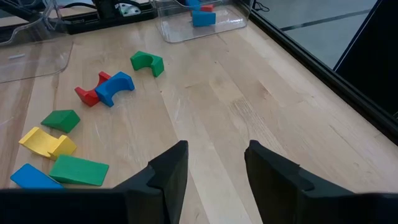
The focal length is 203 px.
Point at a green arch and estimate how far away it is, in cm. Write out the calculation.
Location: (148, 61)
Opposite edges: (130, 57), (163, 68)
Size in the image = sqrt((163 - 130)^2 + (68 - 57)^2) = 35 px
Physical size ≈ 6.9 cm
Distance = focal length * physical size / size in the image = 203 * 6.9 / 35 = 40.0 cm
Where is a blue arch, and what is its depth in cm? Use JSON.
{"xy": [116, 87], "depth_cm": 37.0}
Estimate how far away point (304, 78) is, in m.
0.40
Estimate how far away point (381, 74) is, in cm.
119.7
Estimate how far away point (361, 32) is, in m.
1.28
